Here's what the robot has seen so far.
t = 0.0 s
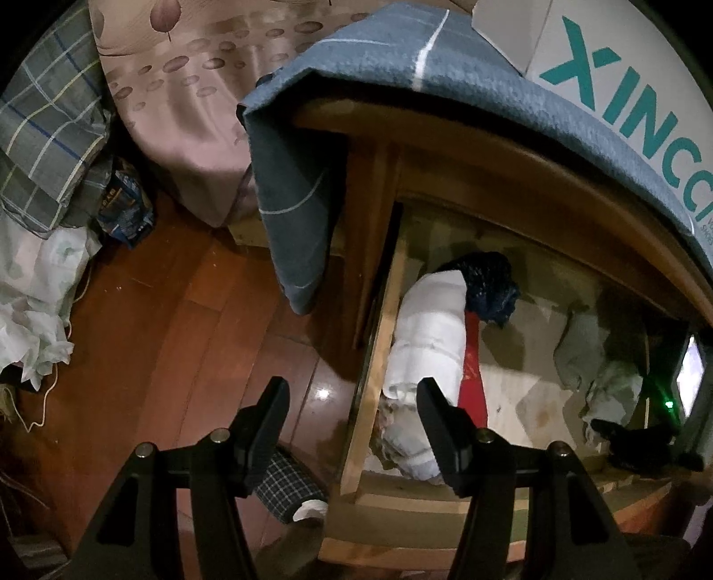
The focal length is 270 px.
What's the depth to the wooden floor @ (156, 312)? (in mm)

528 mm

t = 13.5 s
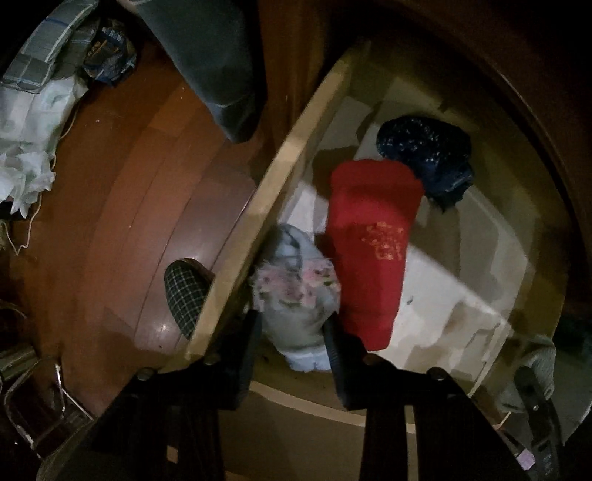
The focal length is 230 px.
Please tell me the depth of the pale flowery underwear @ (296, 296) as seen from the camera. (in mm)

108 mm

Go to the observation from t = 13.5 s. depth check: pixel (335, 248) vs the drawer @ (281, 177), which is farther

pixel (335, 248)

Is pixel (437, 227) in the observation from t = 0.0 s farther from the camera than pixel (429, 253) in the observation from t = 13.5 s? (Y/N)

Y

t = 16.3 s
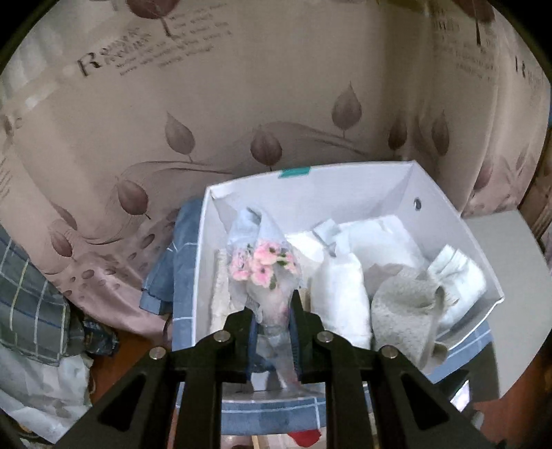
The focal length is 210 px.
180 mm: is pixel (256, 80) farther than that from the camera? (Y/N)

Y

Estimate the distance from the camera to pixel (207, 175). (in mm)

414 mm

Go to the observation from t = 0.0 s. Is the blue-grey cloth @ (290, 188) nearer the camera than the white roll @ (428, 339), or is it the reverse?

the blue-grey cloth

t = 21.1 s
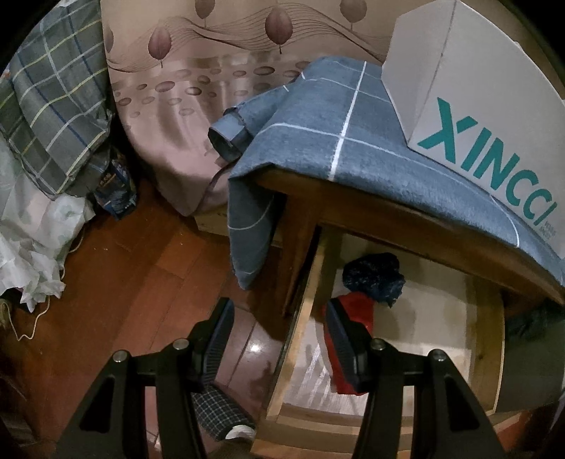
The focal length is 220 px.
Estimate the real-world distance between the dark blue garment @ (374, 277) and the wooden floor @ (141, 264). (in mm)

647 mm

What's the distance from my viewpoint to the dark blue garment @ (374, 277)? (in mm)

270 mm

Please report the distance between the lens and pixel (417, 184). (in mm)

87 mm

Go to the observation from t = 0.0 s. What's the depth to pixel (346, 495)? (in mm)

151 mm

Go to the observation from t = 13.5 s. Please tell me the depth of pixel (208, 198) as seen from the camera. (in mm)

434 mm

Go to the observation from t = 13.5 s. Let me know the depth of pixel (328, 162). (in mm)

168 mm

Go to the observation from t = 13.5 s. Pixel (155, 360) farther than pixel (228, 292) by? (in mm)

361 mm

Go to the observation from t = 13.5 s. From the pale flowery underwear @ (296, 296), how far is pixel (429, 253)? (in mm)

139 mm

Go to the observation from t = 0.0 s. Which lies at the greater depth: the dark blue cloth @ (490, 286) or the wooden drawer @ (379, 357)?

the dark blue cloth

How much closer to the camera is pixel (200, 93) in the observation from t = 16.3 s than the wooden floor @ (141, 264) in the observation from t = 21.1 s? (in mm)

326 mm

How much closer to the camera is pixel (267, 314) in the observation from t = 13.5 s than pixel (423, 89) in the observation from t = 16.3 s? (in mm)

117 mm

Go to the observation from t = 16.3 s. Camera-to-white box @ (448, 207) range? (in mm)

195 mm

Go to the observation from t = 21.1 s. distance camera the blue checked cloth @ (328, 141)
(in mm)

102 mm

